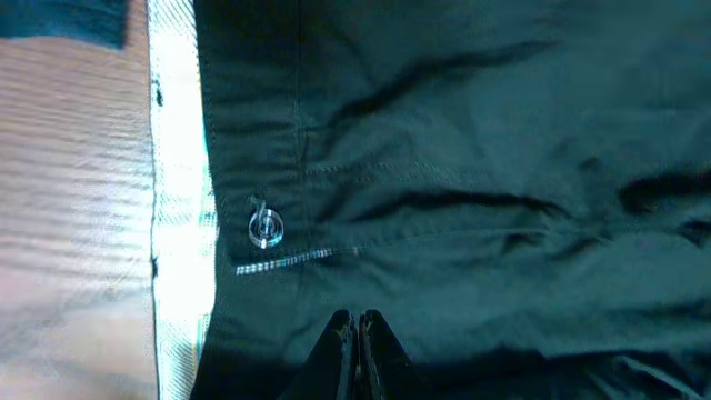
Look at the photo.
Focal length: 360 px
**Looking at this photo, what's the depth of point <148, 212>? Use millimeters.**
163 millimeters

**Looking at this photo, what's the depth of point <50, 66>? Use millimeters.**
136 millimeters

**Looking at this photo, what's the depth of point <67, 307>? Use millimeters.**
168 millimeters

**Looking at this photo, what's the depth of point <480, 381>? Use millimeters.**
250 millimeters

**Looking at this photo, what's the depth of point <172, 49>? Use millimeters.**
144 millimeters

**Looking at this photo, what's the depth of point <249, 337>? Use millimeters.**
198 millimeters

